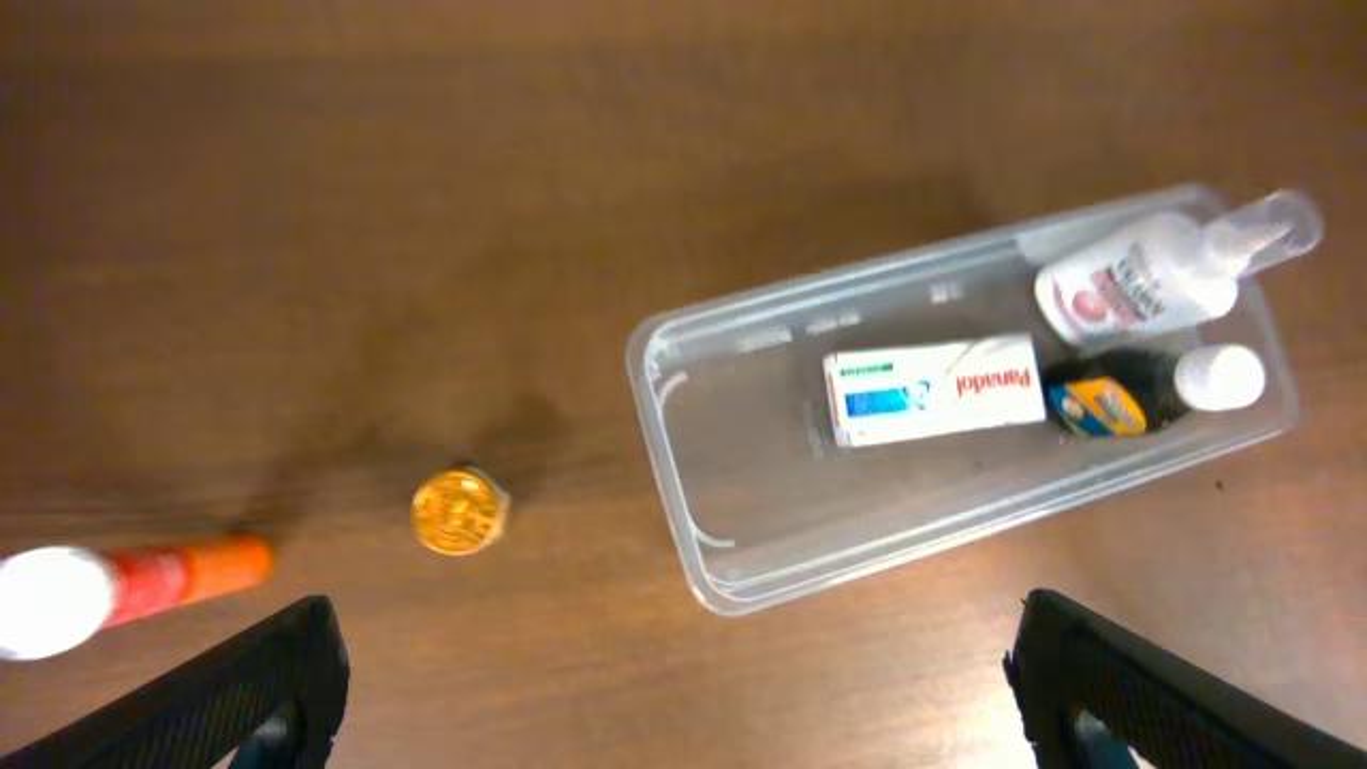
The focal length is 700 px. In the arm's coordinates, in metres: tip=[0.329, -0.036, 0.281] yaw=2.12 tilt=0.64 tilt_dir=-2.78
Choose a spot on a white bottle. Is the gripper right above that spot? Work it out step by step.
White bottle: pixel (1145, 285)
Spot straight below the gripper: (611, 537)
Gap right in the image ≈ 0.273 m
Gap up in the image ≈ 0.133 m
Image right, in the arm's axes = (cos(yaw), sin(yaw)) = (cos(2.12), sin(2.12)) = (-0.522, 0.853)
Image up, in the arm's axes = (-sin(yaw), cos(yaw)) = (-0.853, -0.522)
Move = gap right * image right + gap up * image up = 0.273 * (-0.522, 0.853) + 0.133 * (-0.853, -0.522) = (-0.256, 0.163) m
New position = tip + move = (0.329, -0.036) + (-0.256, 0.163) = (0.073, 0.127) m
Length of the move = sqrt((-0.256)^2 + 0.163^2) = 0.303 m
Lined up (within 0.02 m)? 0.303 >= 0.02, so no
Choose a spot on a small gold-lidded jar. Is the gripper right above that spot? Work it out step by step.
Small gold-lidded jar: pixel (462, 500)
Spot straight below the gripper: (611, 537)
Gap right in the image ≈ -0.072 m
Gap up in the image ≈ 0.018 m
Image right, in the arm's axes = (cos(yaw), sin(yaw)) = (cos(2.12), sin(2.12)) = (-0.522, 0.853)
Image up, in the arm's axes = (-sin(yaw), cos(yaw)) = (-0.853, -0.522)
Move = gap right * image right + gap up * image up = -0.072 * (-0.522, 0.853) + 0.018 * (-0.853, -0.522) = (0.022, -0.071) m
New position = tip + move = (0.329, -0.036) + (0.022, -0.071) = (0.351, -0.107) m
Length of the move = sqrt(0.022^2 + (-0.071)^2) = 0.074 m
Lined up (within 0.02 m)? 0.074 >= 0.02, so no
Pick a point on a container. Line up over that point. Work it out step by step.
Container: pixel (799, 513)
Spot straight below the gripper: (611, 537)
Gap right in the image ≈ 0.108 m
Gap up in the image ≈ 0.014 m
Image right, in the arm's axes = (cos(yaw), sin(yaw)) = (cos(2.12), sin(2.12)) = (-0.522, 0.853)
Image up, in the arm's axes = (-sin(yaw), cos(yaw)) = (-0.853, -0.522)
Move = gap right * image right + gap up * image up = 0.108 * (-0.522, 0.853) + 0.014 * (-0.853, -0.522) = (-0.068, 0.085) m
New position = tip + move = (0.329, -0.036) + (-0.068, 0.085) = (0.261, 0.049) m
Length of the move = sqrt((-0.068)^2 + 0.085^2) = 0.109 m
Lined up before moving (within 0.02 m)? 0.109 >= 0.02, so no
